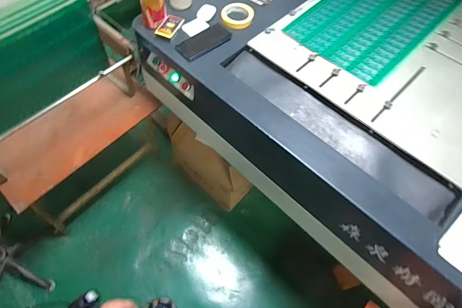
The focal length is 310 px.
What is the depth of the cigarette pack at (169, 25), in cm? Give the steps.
Edges: (177, 16), (161, 37)
Real size across the line of sight ≈ 8.3 cm
Apparent size = √((177 - 161)² + (37 - 16)²) = 26 px
Depth = focal length × real size / apparent size = 310 × 8.3 / 26 = 99.0 cm
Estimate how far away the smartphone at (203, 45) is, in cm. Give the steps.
Edges: (181, 55), (228, 29)
Real size across the line of sight ≈ 16.6 cm
Apparent size = √((228 - 181)² + (55 - 29)²) = 54 px
Depth = focal length × real size / apparent size = 310 × 16.6 / 54 = 95.3 cm
